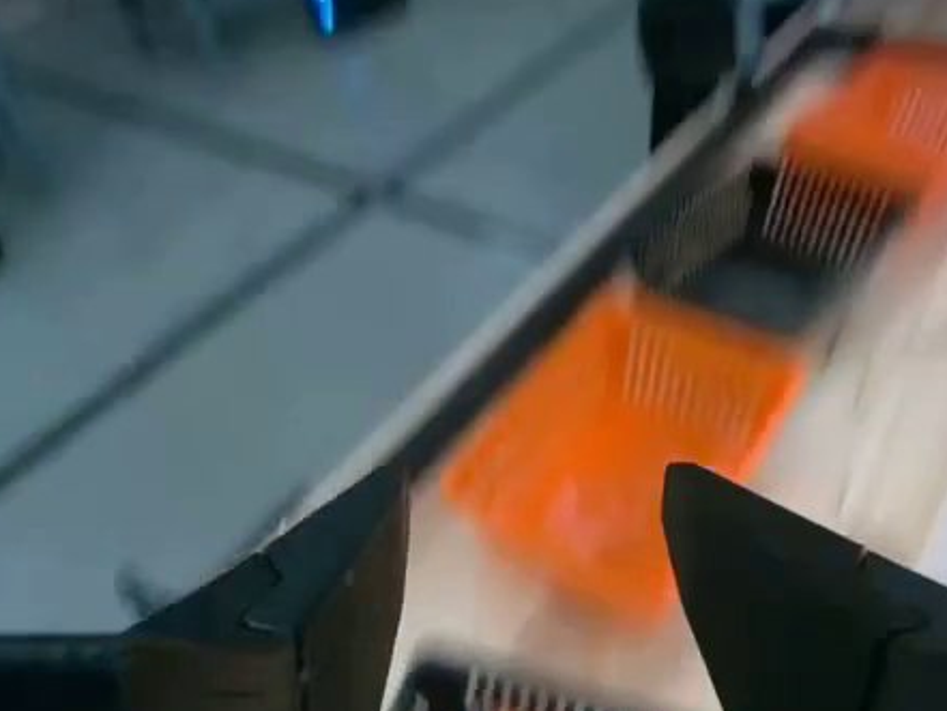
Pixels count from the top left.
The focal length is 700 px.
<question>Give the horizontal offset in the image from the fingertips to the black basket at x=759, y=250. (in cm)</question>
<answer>18.0 cm right</answer>
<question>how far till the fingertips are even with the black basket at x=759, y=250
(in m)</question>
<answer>about 0.380 m</answer>
